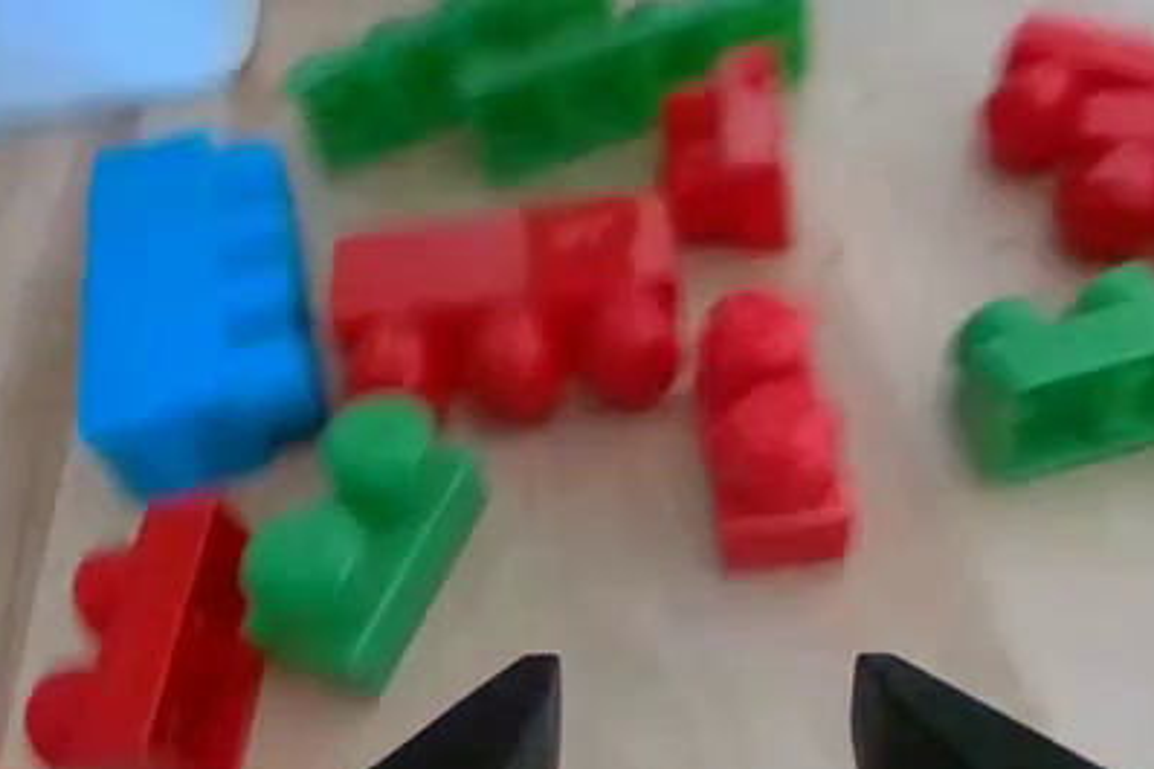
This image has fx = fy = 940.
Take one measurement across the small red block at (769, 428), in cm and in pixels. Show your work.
Actual span ≈ 6.7 cm
Endpoints: (747, 290), (792, 565)
Span in the image = √((792 - 747)² + (565 - 290)²) = 279 px
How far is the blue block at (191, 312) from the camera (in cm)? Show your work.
Actual span ≈ 5.9 cm
Endpoints: (83, 330), (307, 293)
Span in the image = √((307 - 83)² + (330 - 293)²) = 227 px
Depth = focal length · actual span / span in the image = 940 · 5.9 / 227 = 24.4 cm
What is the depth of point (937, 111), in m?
0.322
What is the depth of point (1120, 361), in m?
0.211
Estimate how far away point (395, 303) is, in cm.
24.6
